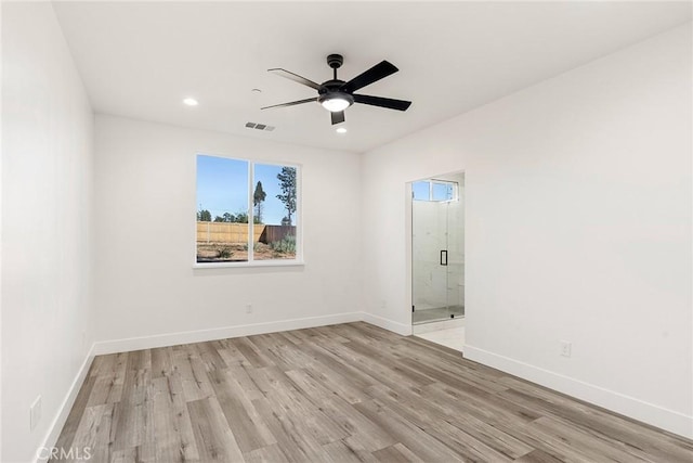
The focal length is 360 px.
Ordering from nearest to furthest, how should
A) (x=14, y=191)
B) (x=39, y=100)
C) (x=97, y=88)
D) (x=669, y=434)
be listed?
(x=14, y=191) < (x=39, y=100) < (x=669, y=434) < (x=97, y=88)

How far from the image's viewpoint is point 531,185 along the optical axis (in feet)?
11.4

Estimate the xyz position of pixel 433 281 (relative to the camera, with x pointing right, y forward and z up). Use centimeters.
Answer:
(139, 573, -79)

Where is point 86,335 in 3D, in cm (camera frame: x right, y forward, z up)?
(-260, 360, -104)

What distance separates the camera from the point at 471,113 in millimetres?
4082

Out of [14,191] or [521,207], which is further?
[521,207]

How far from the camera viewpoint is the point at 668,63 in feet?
8.44

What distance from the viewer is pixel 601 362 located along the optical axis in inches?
114

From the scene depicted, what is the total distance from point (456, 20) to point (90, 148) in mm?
3896

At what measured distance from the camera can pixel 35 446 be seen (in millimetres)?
1938

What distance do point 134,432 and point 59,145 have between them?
2075mm

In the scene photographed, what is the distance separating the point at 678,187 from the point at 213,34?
3.47 m

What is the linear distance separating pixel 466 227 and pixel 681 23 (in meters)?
2.38

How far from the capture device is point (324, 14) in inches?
93.1

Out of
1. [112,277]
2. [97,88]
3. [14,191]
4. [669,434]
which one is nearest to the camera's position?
[14,191]

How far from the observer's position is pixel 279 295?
17.5 ft

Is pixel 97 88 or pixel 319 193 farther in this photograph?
pixel 319 193

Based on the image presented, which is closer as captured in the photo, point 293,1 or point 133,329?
point 293,1

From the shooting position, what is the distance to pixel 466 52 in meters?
2.86

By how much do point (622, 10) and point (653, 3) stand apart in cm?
16

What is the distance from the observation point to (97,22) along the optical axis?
8.08ft

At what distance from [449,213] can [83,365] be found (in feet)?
16.9

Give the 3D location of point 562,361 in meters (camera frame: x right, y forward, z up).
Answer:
(1.90, 3.16, -1.14)
